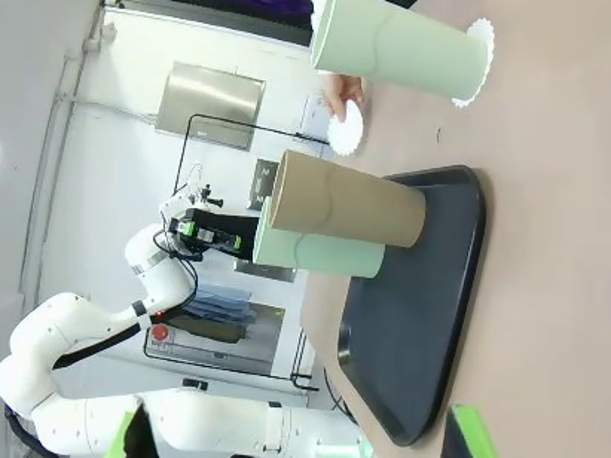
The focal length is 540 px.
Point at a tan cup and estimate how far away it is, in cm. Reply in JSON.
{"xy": [323, 197], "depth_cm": 53.1}
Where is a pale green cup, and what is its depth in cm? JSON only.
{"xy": [372, 39], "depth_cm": 44.6}
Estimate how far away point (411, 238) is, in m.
0.57
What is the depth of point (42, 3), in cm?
295.8
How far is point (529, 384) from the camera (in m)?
0.32
